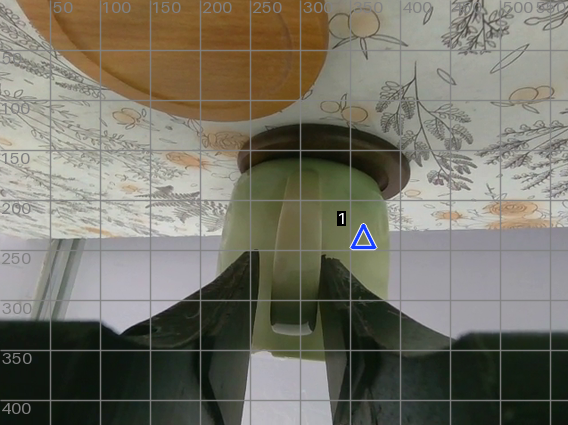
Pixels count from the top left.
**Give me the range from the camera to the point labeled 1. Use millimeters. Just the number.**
167

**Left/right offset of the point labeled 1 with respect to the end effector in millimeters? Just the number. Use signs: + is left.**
-31

